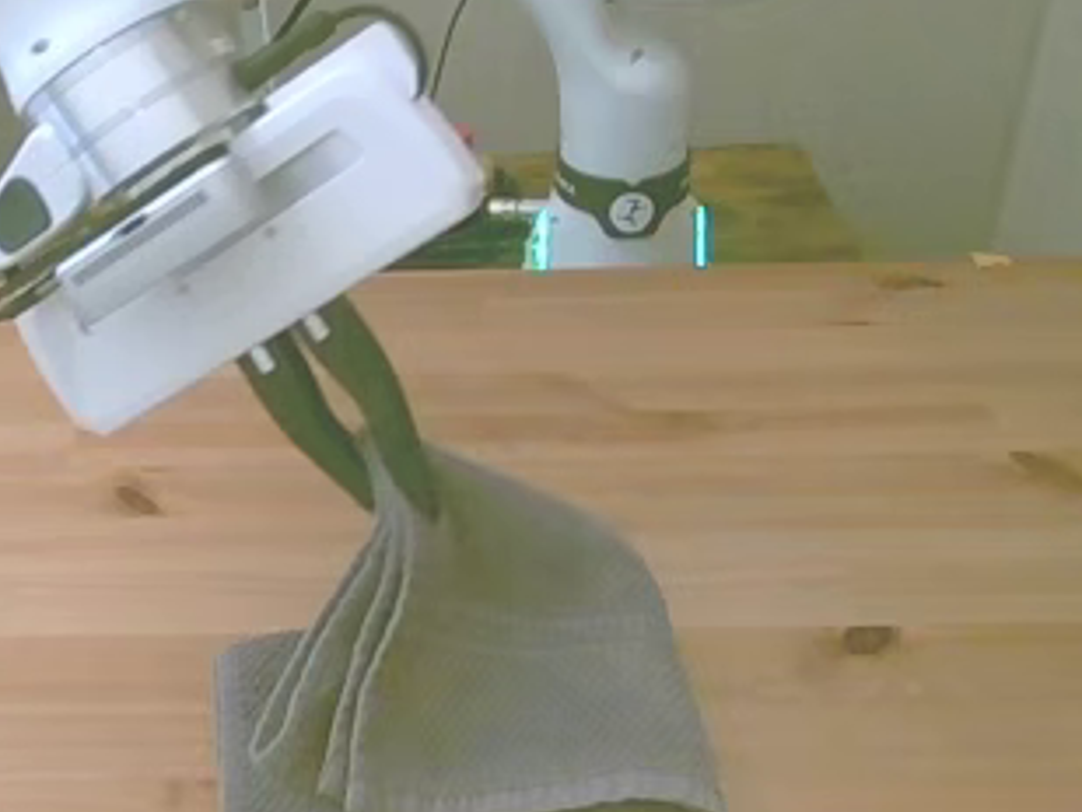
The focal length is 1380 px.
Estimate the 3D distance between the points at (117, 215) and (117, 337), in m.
0.05
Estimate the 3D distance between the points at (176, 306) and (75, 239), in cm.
4.7
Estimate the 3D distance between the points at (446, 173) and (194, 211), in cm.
10.4
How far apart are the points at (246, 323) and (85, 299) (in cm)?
7.0
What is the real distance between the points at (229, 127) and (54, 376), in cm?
13.1
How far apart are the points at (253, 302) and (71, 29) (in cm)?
12.3
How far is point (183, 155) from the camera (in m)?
0.53
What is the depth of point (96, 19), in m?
0.51
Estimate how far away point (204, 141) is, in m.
0.53
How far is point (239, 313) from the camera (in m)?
0.55
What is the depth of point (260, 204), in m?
0.54
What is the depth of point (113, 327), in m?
0.57
